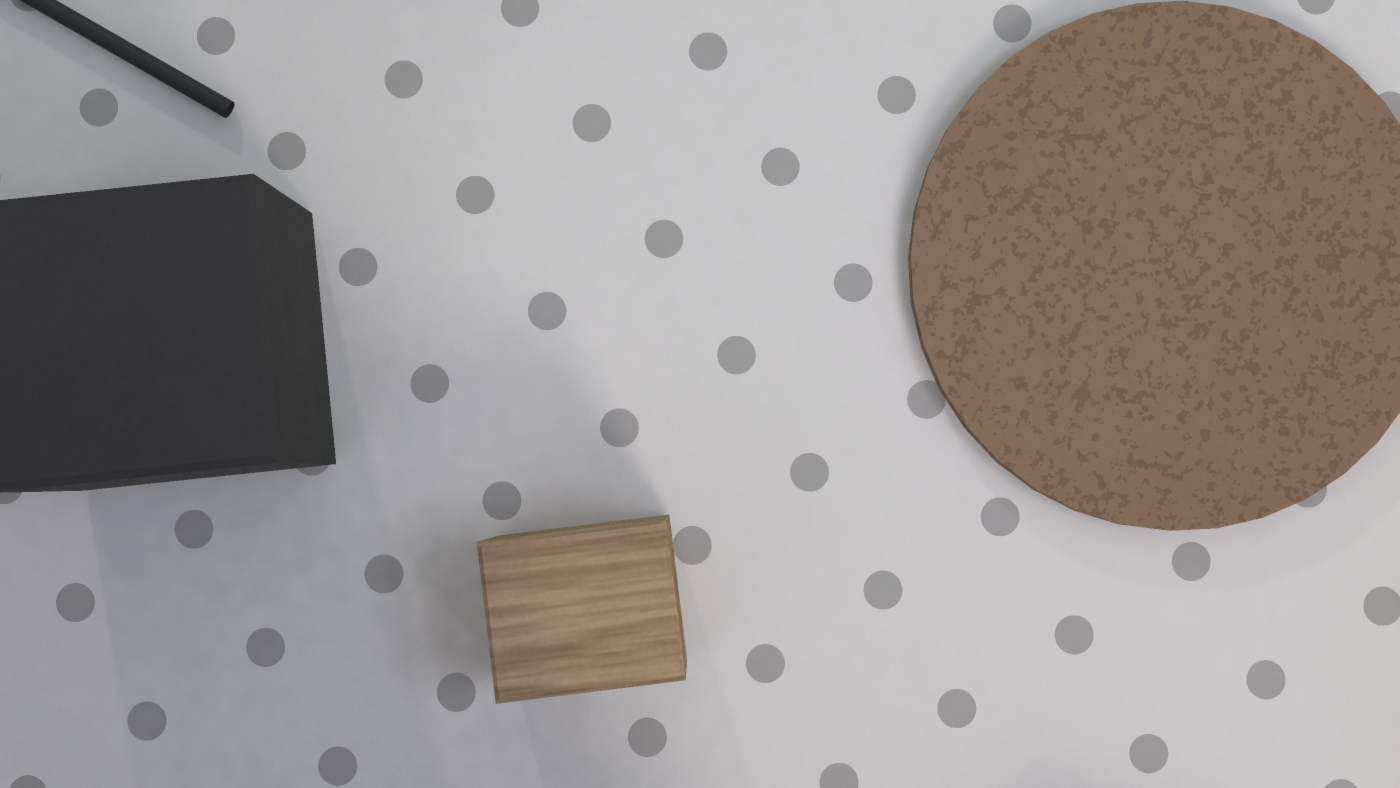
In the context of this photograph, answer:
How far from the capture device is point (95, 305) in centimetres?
25.8

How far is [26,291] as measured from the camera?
258 millimetres

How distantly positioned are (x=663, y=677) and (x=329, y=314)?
0.278 ft

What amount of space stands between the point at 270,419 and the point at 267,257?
0.95 inches

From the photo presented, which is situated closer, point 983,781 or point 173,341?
point 173,341

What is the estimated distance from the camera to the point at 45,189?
30.1cm

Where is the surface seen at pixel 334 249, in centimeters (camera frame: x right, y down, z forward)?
(-6.0, -2.4, 30.0)

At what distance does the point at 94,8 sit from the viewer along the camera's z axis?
0.991 ft

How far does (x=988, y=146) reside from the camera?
0.974 ft

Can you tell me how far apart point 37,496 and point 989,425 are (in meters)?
0.156

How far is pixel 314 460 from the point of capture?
0.281m

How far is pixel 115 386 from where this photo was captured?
25.8 cm

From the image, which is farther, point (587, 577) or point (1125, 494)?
point (1125, 494)

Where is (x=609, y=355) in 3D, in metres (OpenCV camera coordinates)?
(-0.015, -0.006, 0.299)

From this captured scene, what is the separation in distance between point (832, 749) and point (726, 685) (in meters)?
0.020

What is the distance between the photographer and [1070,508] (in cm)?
29.7
